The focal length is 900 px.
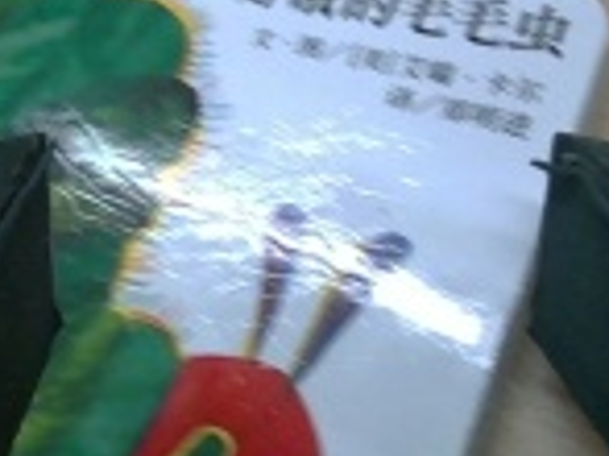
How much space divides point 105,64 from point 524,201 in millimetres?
75

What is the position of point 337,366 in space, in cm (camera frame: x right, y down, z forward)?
(0.4, 1.7, 11.5)

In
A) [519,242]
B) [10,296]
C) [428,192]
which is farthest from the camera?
[428,192]

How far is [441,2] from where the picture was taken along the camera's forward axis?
13.3 cm

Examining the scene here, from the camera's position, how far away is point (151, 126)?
13.8 centimetres

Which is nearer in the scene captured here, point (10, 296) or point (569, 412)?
point (10, 296)

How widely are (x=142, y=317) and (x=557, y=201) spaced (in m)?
0.059

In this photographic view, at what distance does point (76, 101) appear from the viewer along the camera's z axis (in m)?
0.145

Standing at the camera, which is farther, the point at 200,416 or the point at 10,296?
the point at 200,416

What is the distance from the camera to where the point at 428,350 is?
0.369ft

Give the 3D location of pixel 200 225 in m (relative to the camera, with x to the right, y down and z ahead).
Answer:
(-0.015, 0.000, 0.128)

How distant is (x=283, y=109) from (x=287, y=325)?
0.033 metres

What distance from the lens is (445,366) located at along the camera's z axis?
111 millimetres

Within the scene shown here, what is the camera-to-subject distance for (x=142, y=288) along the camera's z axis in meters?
0.127

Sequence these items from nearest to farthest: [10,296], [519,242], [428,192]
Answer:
1. [10,296]
2. [519,242]
3. [428,192]

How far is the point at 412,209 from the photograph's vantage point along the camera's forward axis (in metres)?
0.121

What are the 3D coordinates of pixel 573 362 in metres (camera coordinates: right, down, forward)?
(0.026, 0.013, 0.094)

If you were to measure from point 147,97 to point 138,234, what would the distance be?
24 mm

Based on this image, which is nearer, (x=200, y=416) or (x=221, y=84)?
(x=200, y=416)

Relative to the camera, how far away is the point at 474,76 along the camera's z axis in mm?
126

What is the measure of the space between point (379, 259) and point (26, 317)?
0.169 ft

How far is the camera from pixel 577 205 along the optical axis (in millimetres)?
90
